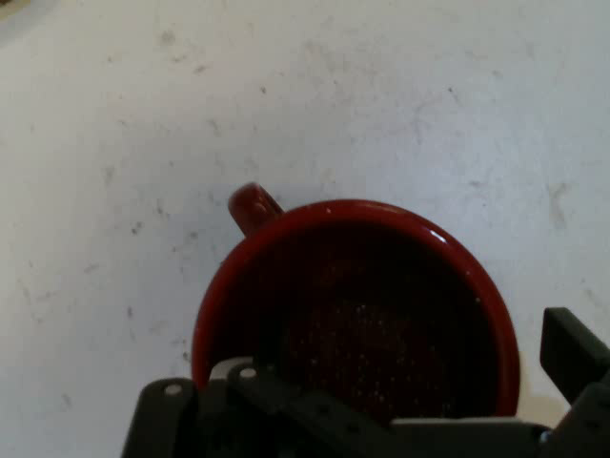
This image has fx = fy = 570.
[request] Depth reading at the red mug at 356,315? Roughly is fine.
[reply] around 26 cm
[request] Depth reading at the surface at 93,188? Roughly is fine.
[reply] around 30 cm
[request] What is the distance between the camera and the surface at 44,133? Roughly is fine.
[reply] around 31 cm
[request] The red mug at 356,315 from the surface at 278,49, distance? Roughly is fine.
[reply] around 14 cm
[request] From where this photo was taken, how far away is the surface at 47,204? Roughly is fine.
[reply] around 31 cm
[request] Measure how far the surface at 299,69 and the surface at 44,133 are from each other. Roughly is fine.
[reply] around 14 cm
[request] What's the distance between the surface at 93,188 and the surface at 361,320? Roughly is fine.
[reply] around 16 cm
